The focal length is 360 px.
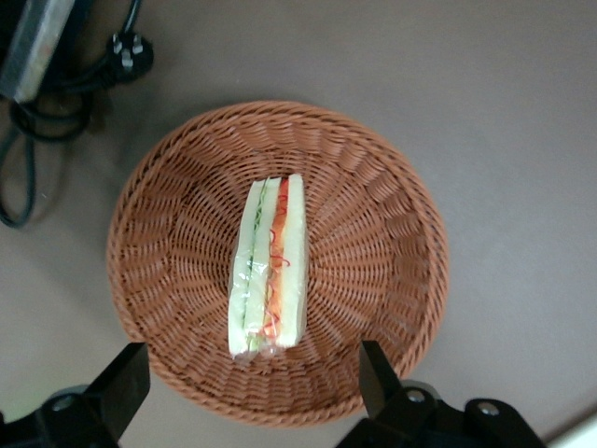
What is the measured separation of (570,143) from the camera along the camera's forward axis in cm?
32.3

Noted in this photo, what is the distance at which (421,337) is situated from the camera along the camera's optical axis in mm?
309

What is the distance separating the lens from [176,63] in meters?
0.327

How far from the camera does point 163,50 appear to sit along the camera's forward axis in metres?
0.325

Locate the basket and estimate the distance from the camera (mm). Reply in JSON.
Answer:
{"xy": [178, 215], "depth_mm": 343}

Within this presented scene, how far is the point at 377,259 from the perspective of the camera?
343mm

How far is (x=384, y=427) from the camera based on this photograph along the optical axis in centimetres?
8.5

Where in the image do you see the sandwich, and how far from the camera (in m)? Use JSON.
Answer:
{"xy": [269, 271], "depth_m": 0.265}

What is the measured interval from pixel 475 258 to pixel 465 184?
7.3 cm

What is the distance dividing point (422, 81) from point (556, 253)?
0.208 m

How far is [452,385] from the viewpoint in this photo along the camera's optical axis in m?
0.380

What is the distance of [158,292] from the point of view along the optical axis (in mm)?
348

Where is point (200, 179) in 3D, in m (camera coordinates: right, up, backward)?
(-0.093, 0.045, -0.333)

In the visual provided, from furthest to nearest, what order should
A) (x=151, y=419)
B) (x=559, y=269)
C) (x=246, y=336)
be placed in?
(x=151, y=419), (x=559, y=269), (x=246, y=336)

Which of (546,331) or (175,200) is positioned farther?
(546,331)

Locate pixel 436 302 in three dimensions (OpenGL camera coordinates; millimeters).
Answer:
(113, -62, -303)

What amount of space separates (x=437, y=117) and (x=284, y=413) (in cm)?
30.7

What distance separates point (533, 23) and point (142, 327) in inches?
17.08

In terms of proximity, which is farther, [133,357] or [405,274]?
[405,274]
